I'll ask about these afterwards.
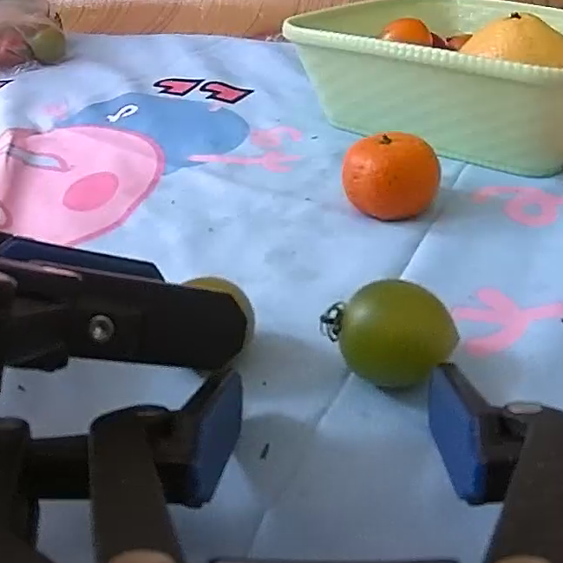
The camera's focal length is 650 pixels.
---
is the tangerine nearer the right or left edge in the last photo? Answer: right
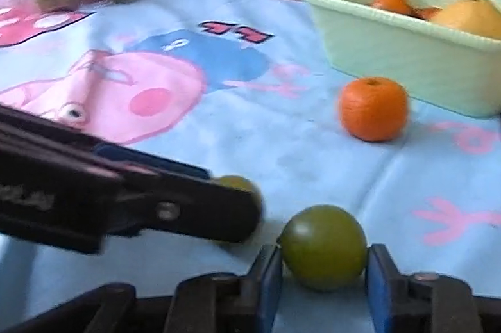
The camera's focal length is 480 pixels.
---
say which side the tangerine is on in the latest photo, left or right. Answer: right
